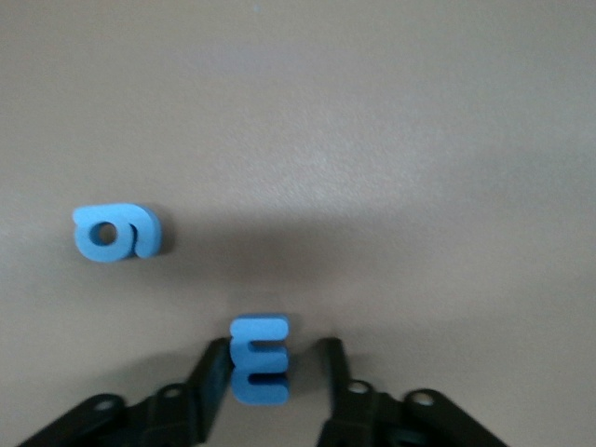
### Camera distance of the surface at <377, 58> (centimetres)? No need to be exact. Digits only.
16

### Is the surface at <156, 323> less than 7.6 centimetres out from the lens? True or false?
false

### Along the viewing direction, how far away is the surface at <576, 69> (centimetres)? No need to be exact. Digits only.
16

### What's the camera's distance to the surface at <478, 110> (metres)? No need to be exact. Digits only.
0.16

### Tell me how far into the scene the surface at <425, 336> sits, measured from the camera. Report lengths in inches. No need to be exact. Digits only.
6

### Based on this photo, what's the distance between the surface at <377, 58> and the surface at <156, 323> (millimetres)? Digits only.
152

